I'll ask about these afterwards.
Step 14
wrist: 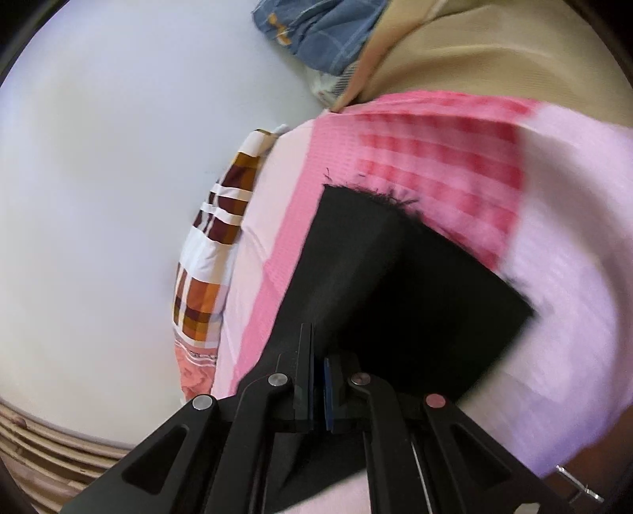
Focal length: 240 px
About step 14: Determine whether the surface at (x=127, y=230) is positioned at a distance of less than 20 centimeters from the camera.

nope

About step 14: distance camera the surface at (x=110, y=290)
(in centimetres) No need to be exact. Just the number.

57

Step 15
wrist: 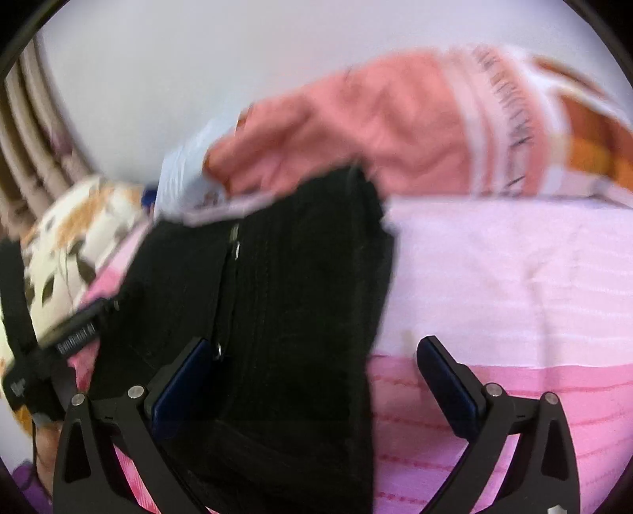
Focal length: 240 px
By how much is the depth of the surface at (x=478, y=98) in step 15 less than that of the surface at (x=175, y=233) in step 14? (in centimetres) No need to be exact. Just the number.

48

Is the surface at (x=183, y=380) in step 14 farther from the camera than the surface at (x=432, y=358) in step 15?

yep

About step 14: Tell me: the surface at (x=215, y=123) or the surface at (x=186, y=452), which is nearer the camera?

surface at (x=186, y=452)

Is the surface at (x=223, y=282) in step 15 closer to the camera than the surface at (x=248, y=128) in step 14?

yep

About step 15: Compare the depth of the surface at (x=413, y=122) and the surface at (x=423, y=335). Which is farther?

surface at (x=413, y=122)

